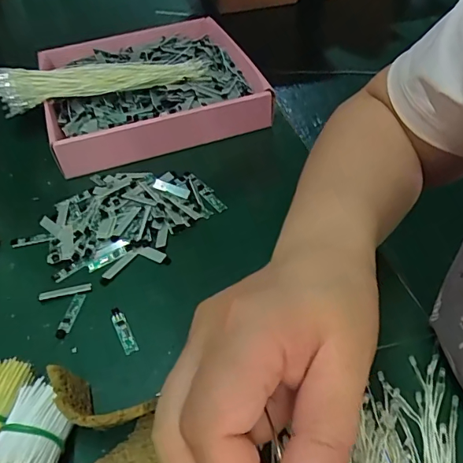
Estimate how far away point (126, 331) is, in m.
0.305
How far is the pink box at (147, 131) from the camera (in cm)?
50.8
